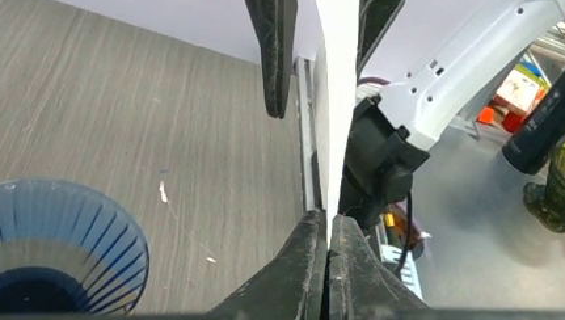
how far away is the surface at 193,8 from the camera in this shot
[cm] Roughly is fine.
78

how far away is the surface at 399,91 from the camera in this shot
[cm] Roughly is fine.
53

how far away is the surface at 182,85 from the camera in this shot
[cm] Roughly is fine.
72

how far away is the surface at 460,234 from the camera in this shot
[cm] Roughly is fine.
70

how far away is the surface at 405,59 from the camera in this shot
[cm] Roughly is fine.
86

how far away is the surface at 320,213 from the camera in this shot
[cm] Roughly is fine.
14

